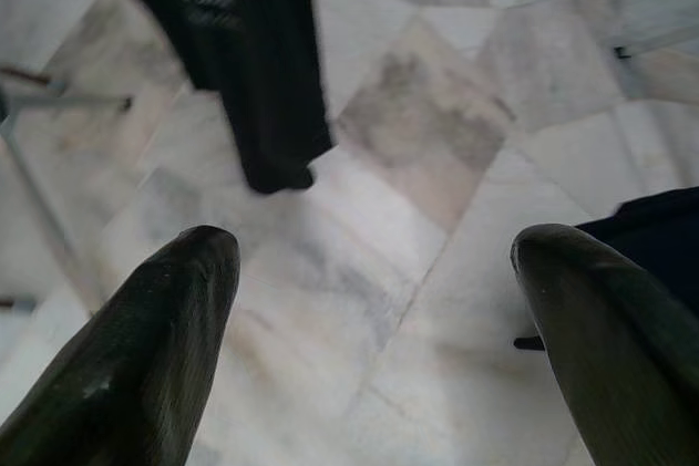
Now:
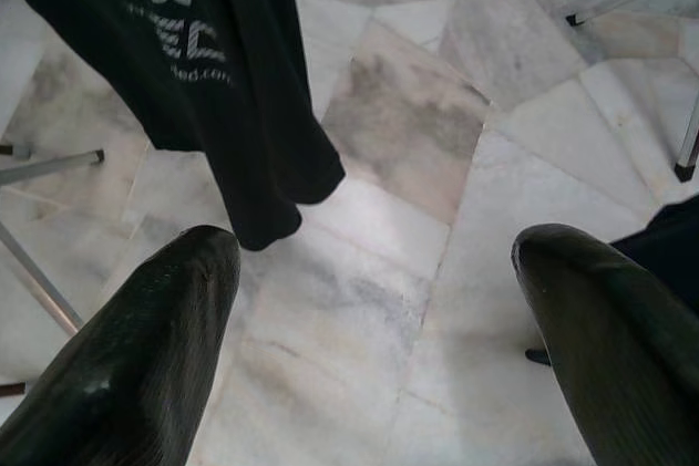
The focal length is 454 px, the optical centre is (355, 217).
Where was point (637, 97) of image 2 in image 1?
[670, 142]
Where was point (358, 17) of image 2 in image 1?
[403, 13]
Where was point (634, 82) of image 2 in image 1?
[670, 126]
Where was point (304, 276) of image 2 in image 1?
[294, 254]
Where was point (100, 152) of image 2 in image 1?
[128, 99]
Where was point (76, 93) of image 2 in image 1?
[119, 40]
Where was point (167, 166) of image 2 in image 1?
[188, 124]
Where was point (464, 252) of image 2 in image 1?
[457, 263]
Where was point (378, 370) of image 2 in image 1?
[346, 360]
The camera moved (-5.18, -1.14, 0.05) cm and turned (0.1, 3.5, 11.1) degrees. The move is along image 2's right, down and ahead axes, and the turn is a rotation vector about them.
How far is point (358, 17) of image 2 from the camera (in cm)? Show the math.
Match in image 1: (403, 13)
Lens distortion: small
Without the rotation = (403, 13) rotated by (-0.1, -3.5, -11.1) degrees = (335, 12)
Disparity in x = 335 - 358 = -23 px
Pixels from centre = 335 - 355 = -20 px
Depth = (focal length * move right - pixels from centre * move ahead) / disparity = (454 * (-5.18) - (-20) * 0.05) / (-23) = (-2351.72 - (-1)) / (-23) = -2350.72 / (-23) = 102.2 cm
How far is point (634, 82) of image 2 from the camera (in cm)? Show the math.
Match in image 1: (670, 126)
Lens distortion: small
Without the rotation = (670, 126) rotated by (-0.1, -3.5, -11.1) degrees = (609, 76)
Disparity in x = 609 - 634 = -25 px
Pixels from centre = 609 - 355 = 254 px
Depth = (focal length * move right - pixels from centre * move ahead) / disparity = (454 * (-5.18) - 254 * 0.05) / (-25) = (-2351.72 - 12.7) / (-25) = -2364.42 / (-25) = 94.6 cm
